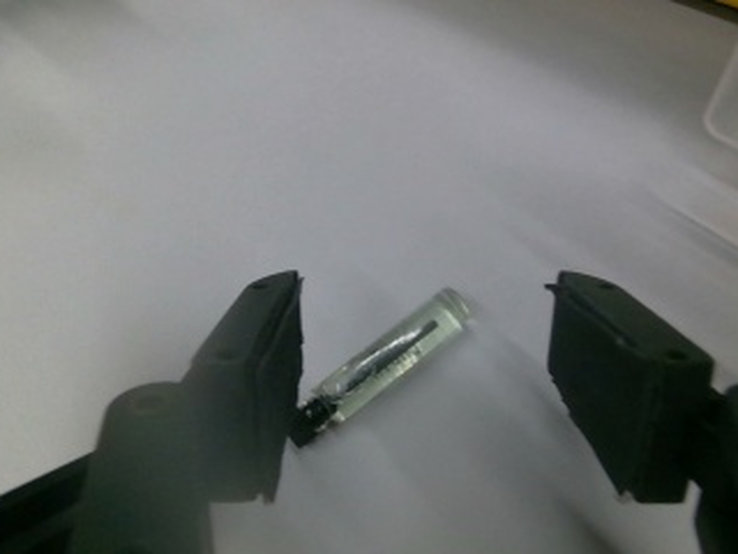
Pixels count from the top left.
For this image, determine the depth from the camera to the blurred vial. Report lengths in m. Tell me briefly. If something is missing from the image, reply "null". The blurred vial sits about 0.12 m away.
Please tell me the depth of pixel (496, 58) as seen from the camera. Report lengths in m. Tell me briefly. Looks like 0.19 m.
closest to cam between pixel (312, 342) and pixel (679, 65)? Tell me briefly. Pixel (312, 342), by the look of it.
